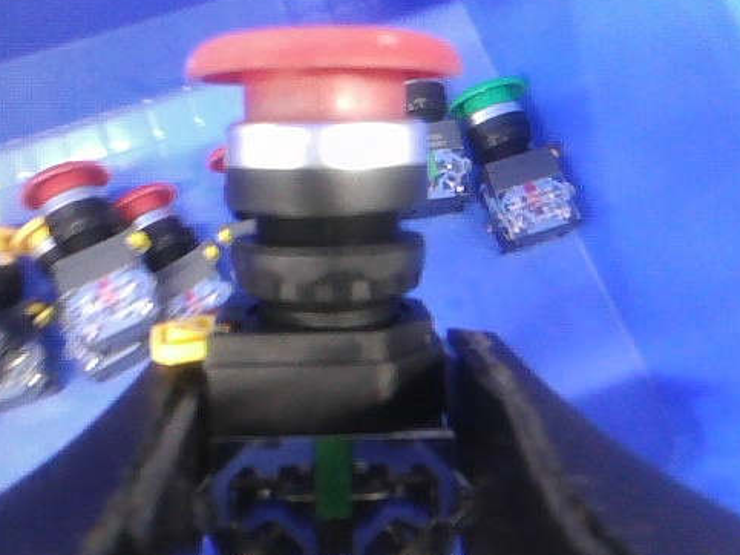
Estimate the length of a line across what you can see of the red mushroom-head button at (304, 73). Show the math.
Real span: about 3.6 cm
Edges: (187, 75), (458, 72)
Span in pixels = sqrt((458 - 187)^2 + (75 - 72)^2) = 271 px
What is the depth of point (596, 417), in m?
0.339
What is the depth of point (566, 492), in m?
0.071
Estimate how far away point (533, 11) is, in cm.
33.6
